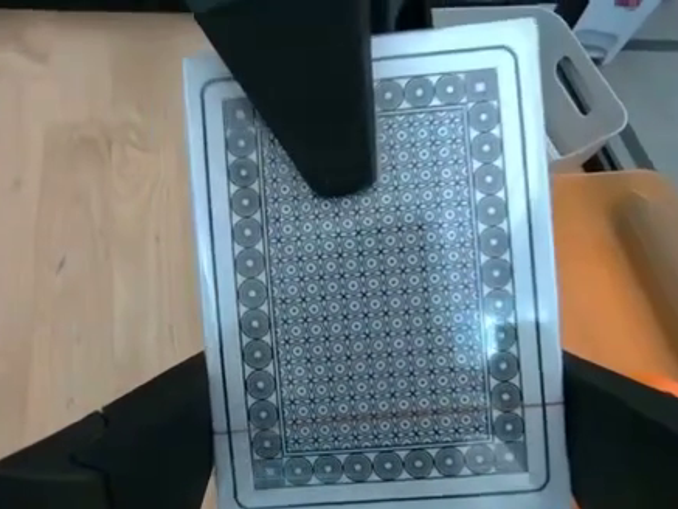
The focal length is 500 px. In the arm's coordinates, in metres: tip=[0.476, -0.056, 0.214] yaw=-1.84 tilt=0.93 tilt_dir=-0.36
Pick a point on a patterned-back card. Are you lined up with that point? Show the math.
Patterned-back card: pixel (380, 304)
Where the gripper would land if it went straight down: (380, 367)
Error right in the image ≈ -0.003 m
Error up in the image ≈ 0.004 m
Image right, in the arm's axes = (cos(yaw), sin(yaw)) = (cos(-1.84), sin(-1.84)) = (-0.266, -0.964)
Image up, in the arm's axes = (-sin(yaw), cos(yaw)) = (0.964, -0.266)
Move = error right × image right + error up × image up = -0.003 × (-0.266, -0.964) + 0.004 × (0.964, -0.266) = (0.005, 0.002) m
Target = tip + move = (0.476, -0.056) + (0.005, 0.002) = (0.481, -0.054) m
Length of the move = √(0.005² + 0.002²) = 0.005 m
Lined up (within 0.02 m)? 0.005 < 0.02, so yes
